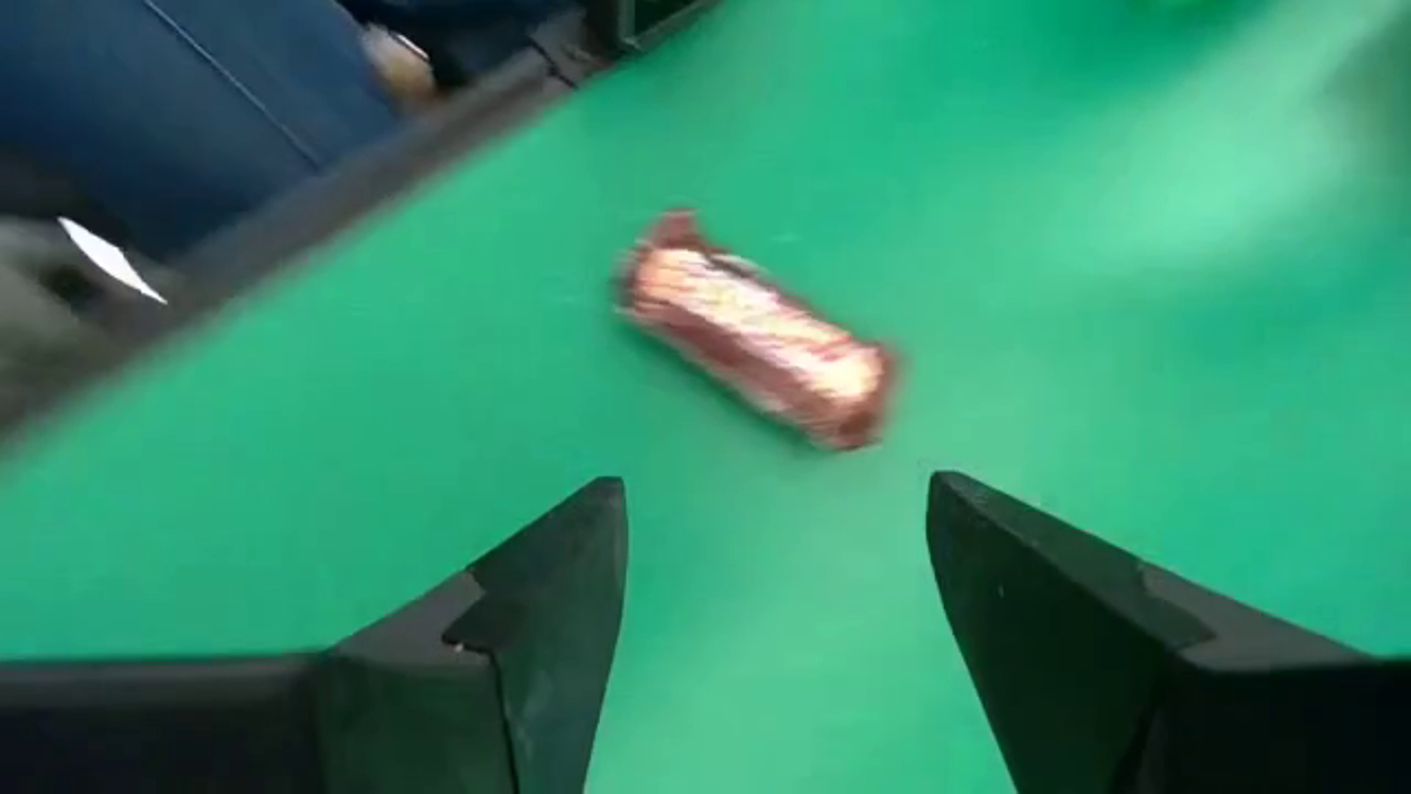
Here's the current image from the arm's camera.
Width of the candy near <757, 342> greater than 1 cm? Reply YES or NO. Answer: YES.
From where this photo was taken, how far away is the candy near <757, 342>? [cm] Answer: Approximately 22.2 cm.
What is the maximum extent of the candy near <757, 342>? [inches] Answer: Approximately 3.8 in.
